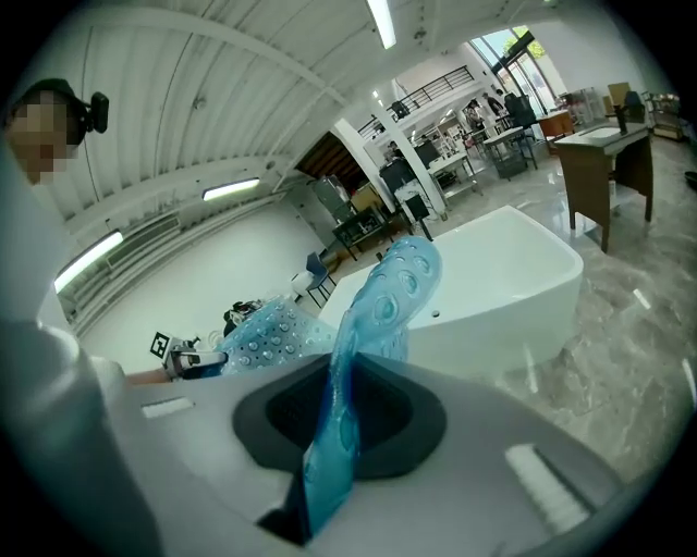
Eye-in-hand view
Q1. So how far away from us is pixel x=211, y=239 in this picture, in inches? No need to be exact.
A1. 118 inches

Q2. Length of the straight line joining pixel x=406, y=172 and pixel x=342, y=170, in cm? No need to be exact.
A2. 211 centimetres

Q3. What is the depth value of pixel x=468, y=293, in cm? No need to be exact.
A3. 62 centimetres

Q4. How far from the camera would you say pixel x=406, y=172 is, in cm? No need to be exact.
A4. 302 centimetres

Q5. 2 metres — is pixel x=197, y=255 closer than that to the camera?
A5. no

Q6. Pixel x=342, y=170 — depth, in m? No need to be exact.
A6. 4.36 metres

